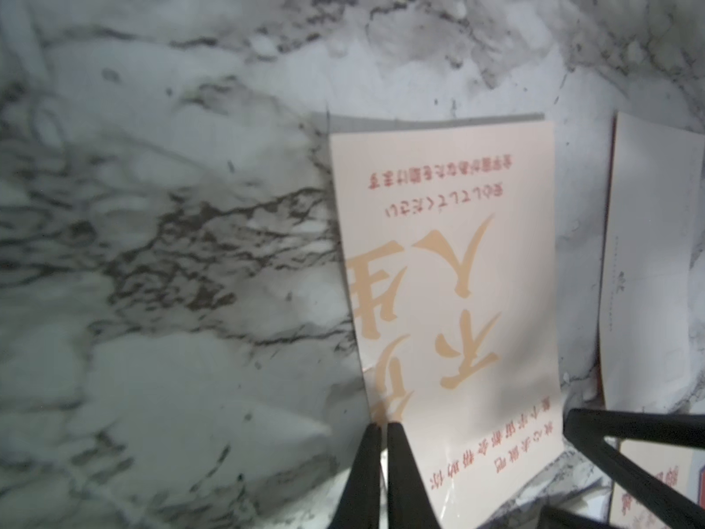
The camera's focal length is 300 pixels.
What's the depth of the spot at (35, 224) in this frame? [metres]

0.060

Of the spot at (431, 322) and the spot at (209, 34), which lies nearer to the camera?

spot at (209, 34)

In terms of distance from the camera, by what margin does the spot at (502, 24) exceed the spot at (91, 148)? [metres]

0.028

If I'm looking through this camera, how far away is the spot at (376, 493)? [metres]

0.068

For this image, is the spot at (303, 486) less than 0.06 m away from the camera? (Y/N)

N

